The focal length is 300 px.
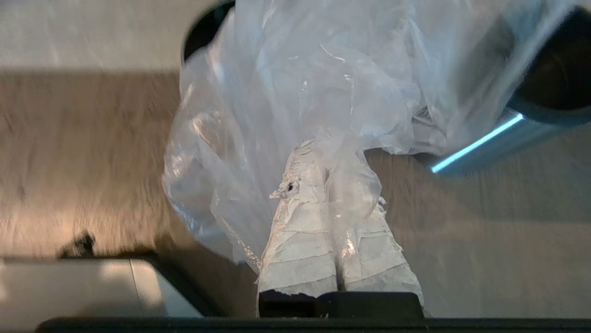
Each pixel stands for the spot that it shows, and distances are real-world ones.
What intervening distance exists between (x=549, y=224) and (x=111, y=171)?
1.031 meters

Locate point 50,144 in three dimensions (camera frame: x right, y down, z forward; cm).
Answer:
(-60.5, -5.9, 72.6)

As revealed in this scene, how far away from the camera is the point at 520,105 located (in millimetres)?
402

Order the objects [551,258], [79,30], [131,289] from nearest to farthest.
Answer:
[131,289]
[551,258]
[79,30]

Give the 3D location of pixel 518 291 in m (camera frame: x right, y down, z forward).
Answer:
(0.485, 0.269, 0.644)

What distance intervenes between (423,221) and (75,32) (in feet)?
3.345

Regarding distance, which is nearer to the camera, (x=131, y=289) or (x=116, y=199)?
(x=131, y=289)

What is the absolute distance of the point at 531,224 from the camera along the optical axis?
677 mm

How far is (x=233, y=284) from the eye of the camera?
0.649m

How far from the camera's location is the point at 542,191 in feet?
2.282

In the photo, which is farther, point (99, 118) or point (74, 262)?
point (99, 118)

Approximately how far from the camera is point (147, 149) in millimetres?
720

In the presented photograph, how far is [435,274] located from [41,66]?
3.617 feet

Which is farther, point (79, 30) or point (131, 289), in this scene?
point (79, 30)

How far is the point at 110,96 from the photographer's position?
0.752 m

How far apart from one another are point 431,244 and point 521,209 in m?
0.234

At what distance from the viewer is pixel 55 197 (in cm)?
69.8

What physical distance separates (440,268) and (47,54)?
1.115 m

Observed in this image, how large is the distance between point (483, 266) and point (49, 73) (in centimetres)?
116.1

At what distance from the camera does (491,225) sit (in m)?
0.675

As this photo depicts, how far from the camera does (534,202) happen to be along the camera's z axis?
27.15 inches

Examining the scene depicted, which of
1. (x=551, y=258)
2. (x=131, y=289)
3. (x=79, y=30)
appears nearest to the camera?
(x=131, y=289)

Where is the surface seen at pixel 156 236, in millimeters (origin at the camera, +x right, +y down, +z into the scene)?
(-319, 155, 675)
